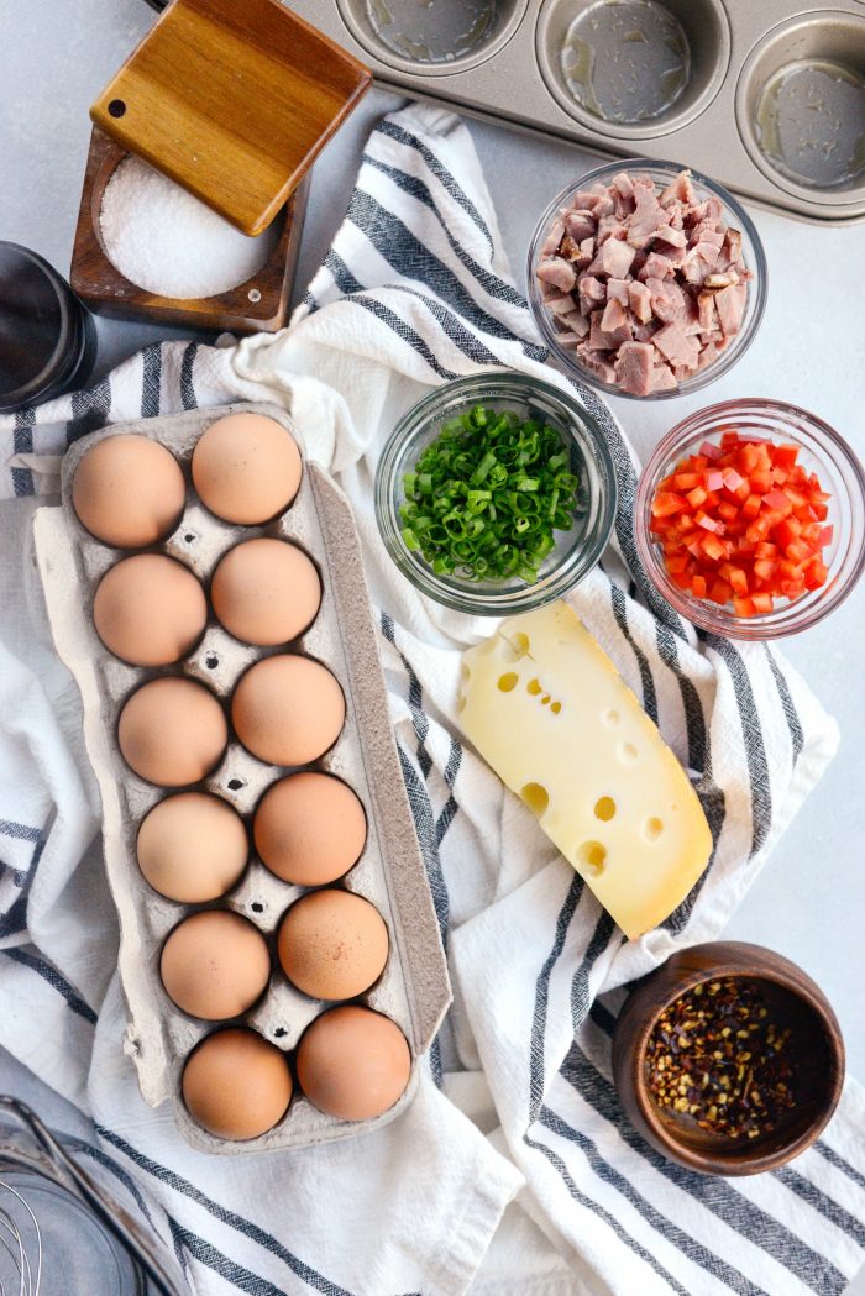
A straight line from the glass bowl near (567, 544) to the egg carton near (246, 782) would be 16.4 centimetres long.
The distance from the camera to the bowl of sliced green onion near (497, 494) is 71.7 centimetres.
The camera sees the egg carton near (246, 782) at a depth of 68.7 centimetres.
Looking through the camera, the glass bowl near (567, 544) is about 73.5 centimetres away.
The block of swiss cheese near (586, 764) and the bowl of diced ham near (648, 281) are 19.5 centimetres apart.
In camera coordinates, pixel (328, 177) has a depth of 76.9 centimetres.
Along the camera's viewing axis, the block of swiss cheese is 73.7 centimetres out.
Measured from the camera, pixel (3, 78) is 76.5 centimetres away.
